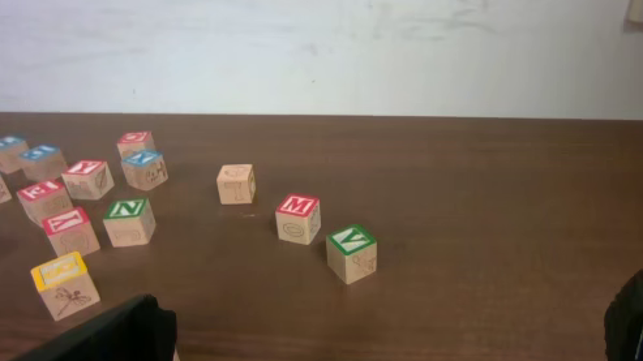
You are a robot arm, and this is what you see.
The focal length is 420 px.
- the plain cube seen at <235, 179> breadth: 1.4 inches
